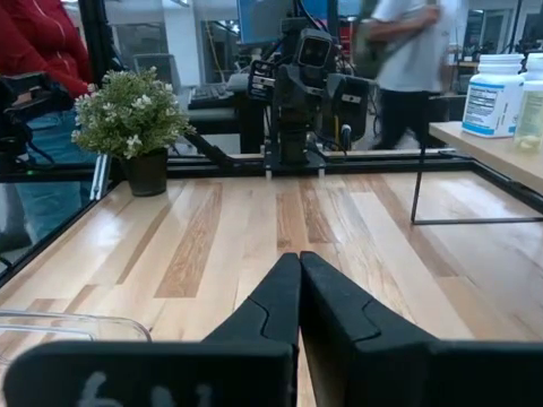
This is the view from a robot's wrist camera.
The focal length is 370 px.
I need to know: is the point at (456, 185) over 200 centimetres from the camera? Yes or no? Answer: No.
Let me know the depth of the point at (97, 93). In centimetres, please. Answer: It's 60.0 centimetres away.
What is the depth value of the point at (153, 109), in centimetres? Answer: Close to 60.3 centimetres.
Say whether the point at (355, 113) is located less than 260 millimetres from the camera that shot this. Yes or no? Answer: No.
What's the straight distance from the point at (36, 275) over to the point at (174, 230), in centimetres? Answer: Looks like 18.3 centimetres.
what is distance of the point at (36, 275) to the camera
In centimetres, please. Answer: About 43.9 centimetres from the camera.
